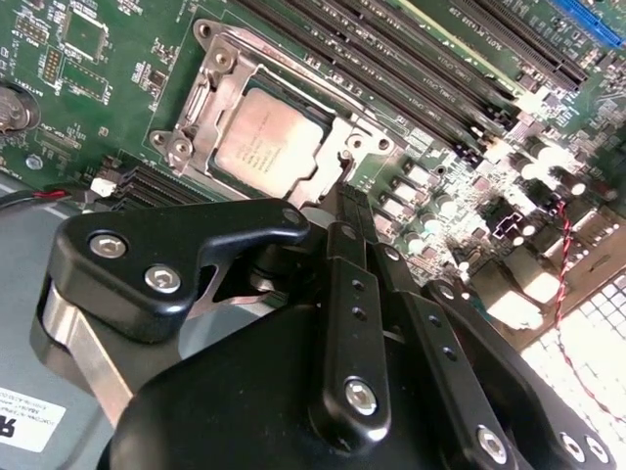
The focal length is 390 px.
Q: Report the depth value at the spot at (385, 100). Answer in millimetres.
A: 175 millimetres
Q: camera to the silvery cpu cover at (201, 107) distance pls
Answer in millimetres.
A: 175 millimetres
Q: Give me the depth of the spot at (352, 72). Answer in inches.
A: 6.7 inches
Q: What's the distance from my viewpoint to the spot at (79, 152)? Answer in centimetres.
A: 19.6 centimetres
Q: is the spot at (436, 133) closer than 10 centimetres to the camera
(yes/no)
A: no
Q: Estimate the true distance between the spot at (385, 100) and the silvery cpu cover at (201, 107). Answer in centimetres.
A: 8.4 centimetres
